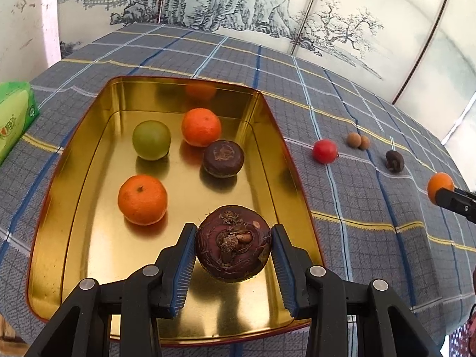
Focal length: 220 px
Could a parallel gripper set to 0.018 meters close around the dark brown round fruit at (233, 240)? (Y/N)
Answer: N
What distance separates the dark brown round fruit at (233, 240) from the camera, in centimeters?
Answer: Approximately 10.4 centimeters.
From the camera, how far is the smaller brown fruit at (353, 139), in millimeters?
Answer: Looks like 304 millimeters.
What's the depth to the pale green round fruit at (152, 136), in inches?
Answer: Estimated at 7.2 inches.
